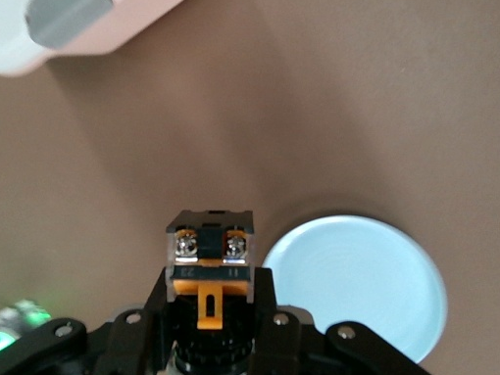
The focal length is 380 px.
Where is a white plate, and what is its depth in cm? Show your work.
Position in the image: (347, 268)
Opposite edges: (270, 251), (446, 307)
Apparent size = sqrt((446 - 270)^2 + (307 - 251)^2) = 185 px
Real size: about 18.0 cm
Distance = focal length * real size / apparent size = 380 * 18.0 / 185 = 37.0 cm
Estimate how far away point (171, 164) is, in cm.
43.8
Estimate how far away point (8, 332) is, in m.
0.54
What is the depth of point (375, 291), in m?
0.39
